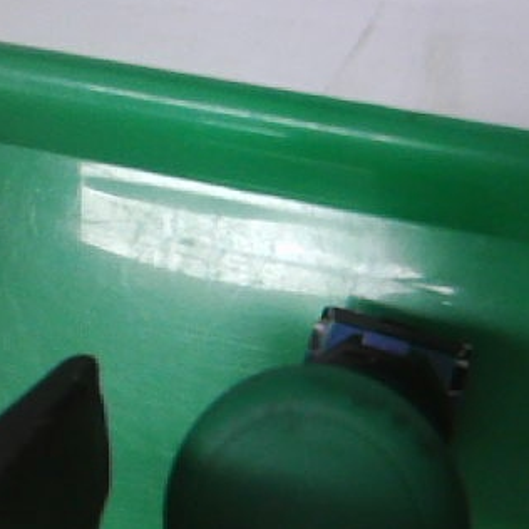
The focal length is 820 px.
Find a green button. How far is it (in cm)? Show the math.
Location: (315, 491)
Endpoints: (168, 484), (461, 484)
Apparent span = 461 - 168 = 293 px
Physical span: about 3.7 cm
Distance from the camera = focal length * physical span / apparent span = 820 * 3.7 / 293 = 10.4 cm
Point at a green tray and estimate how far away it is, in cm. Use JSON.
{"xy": [161, 223], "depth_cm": 19.0}
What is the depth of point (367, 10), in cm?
18.3
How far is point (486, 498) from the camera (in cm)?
17.4
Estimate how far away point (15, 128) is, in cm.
18.6
